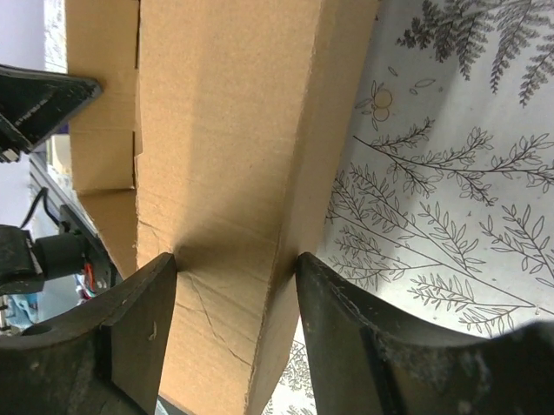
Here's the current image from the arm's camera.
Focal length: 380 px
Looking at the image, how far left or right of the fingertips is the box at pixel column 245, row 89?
0.3 cm to the right, more or less.

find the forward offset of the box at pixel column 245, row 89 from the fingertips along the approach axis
1.9 cm or so.

